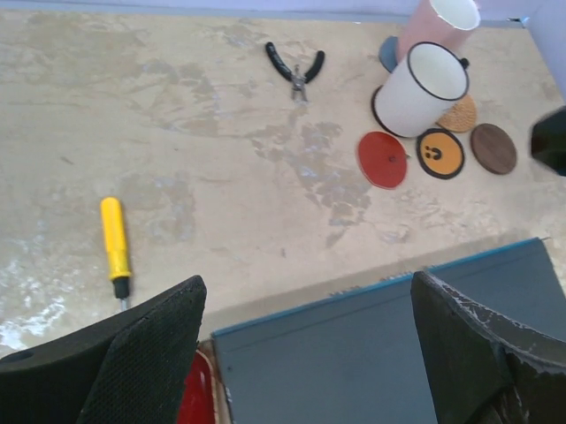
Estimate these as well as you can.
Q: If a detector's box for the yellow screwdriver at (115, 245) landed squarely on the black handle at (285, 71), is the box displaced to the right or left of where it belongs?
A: Right.
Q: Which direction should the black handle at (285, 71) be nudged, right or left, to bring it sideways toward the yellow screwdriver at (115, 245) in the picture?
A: Left.
